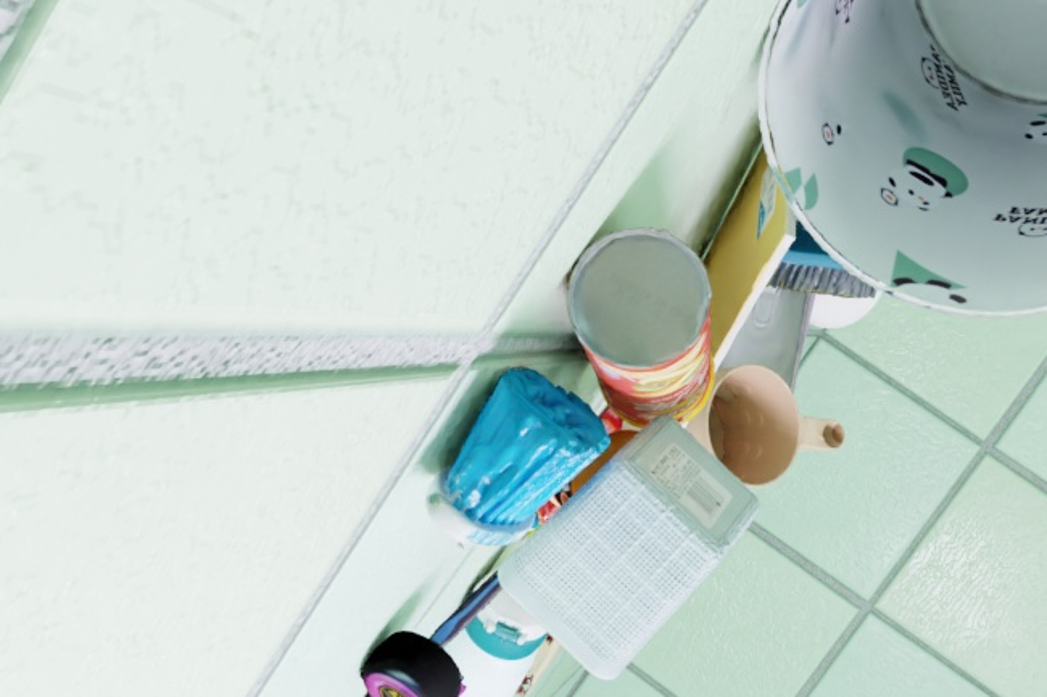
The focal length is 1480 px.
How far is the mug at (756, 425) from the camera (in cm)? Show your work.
Edge pixels: (731, 369), (836, 449)
Physical size across the view ≈ 9.4 cm
Size in pixels = sqrt((836 - 731)^2 + (449 - 369)^2) = 132 px
Depth = focal length * physical size / size in pixels = 1480 * 9.4 / 132 = 105.4 cm
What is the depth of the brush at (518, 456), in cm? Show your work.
Edge pixels: (563, 387), (469, 544)
Physical size across the view ≈ 10.0 cm
Size in pixels = sqrt((563 - 469)^2 + (544 - 387)^2) = 183 px
Depth = focal length * physical size / size in pixels = 1480 * 10.0 / 183 = 80.9 cm
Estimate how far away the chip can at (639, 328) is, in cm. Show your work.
Edge pixels: (639, 228), (639, 427)
Physical size across the view ≈ 10.8 cm
Size in pixels = 427 - 228 = 199 px
Depth = focal length * physical size / size in pixels = 1480 * 10.8 / 199 = 80.3 cm
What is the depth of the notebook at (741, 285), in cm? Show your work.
Edge pixels: (762, 149), (696, 432)
Physical size across the view ≈ 18.5 cm
Size in pixels = sqrt((762 - 696)^2 + (432 - 149)^2) = 291 px
Depth = focal length * physical size / size in pixels = 1480 * 18.5 / 291 = 94.1 cm
